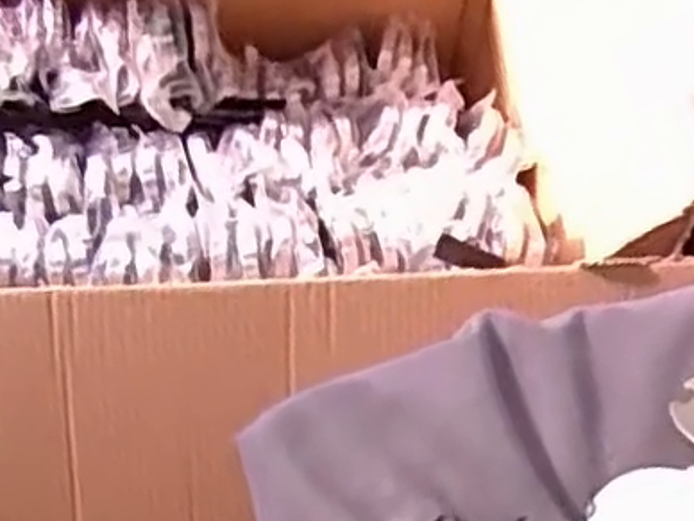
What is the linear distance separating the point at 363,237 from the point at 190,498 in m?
0.33

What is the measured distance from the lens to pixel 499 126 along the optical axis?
3.425ft

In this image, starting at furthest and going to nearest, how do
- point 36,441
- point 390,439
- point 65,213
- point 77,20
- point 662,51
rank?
point 662,51 > point 77,20 > point 65,213 > point 36,441 > point 390,439

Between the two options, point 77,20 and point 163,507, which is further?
point 77,20

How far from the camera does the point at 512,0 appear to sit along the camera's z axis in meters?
1.07

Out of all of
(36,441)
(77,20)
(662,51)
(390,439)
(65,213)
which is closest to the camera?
(390,439)

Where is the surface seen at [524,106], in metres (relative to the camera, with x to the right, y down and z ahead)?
(0.165, -0.143, 1.051)

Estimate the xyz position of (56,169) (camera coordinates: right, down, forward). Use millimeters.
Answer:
(-260, -82, 952)

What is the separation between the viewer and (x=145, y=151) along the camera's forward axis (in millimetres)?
972

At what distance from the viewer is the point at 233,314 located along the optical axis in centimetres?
65.0

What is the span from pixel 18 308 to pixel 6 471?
0.332 feet

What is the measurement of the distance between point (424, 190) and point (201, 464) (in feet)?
1.29

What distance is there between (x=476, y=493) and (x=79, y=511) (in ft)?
1.04

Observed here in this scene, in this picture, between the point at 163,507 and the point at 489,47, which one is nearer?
the point at 163,507

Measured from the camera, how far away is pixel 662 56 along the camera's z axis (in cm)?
144.0

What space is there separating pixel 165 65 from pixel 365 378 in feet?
1.97

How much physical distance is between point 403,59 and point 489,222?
0.771 feet

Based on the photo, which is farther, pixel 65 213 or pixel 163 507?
pixel 65 213

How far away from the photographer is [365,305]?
662 millimetres

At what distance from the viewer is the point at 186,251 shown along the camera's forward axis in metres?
0.89

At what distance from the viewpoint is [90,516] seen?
2.111 ft

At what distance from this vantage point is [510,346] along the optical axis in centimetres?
47.2

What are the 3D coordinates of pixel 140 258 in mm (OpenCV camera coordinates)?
(-170, -2, 876)
